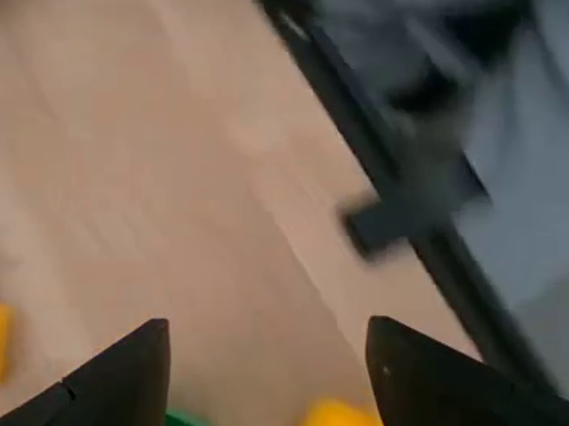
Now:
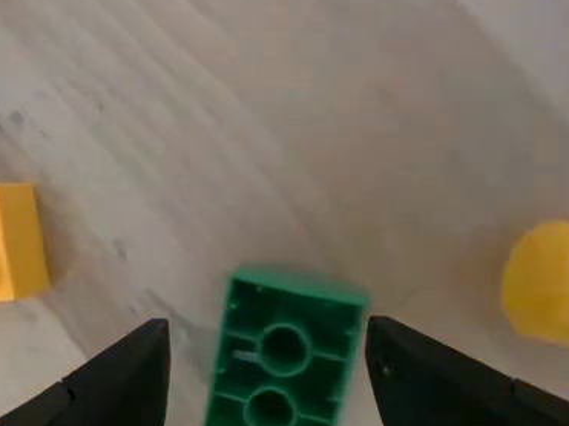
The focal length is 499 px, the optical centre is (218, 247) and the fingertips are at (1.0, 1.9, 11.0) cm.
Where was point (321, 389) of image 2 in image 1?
out of view
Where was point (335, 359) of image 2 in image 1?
out of view
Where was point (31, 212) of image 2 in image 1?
[5, 328]
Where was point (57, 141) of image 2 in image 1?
[35, 285]
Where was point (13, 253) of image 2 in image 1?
out of view
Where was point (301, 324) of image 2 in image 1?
out of view
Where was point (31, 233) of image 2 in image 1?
[1, 343]
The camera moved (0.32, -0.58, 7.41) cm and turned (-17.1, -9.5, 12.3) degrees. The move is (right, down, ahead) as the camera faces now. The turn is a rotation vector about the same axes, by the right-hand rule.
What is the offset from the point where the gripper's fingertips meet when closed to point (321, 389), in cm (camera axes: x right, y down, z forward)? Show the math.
Same point in image 1: out of view, so can't triangulate
Depth ~ 11.3 cm
Right of the camera = (x - centre x) * depth / focal length = (321 - 218) * 11.3 / 499 = 2.3 cm
Down from the camera = (y - centre y) * depth / focal length = (389 - 247) * 11.3 / 499 = 3.2 cm
From the fingertips = (right, down, depth) - fingertips = (2.3, 3.2, 11.3) - (1.0, 1.9, 11.0) = (1.3, 1.3, 0.3) cm
If I closed now, would that point be between the fingertips? maybe
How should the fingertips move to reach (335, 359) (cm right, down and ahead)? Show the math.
Same point in image 1: out of view, so can't triangulate
Depth ~ 11.1 cm
Right of the camera = (x - centre x) * depth / focal length = (335 - 218) * 11.1 / 499 = 2.6 cm
Down from the camera = (y - centre y) * depth / focal length = (359 - 247) * 11.1 / 499 = 2.5 cm
From the fingertips = (right, down, depth) - fingertips = (2.6, 2.5, 11.1) - (1.0, 1.9, 11.0) = (1.6, 0.6, 0.1) cm
If I closed now, would that point be between the fingertips? yes
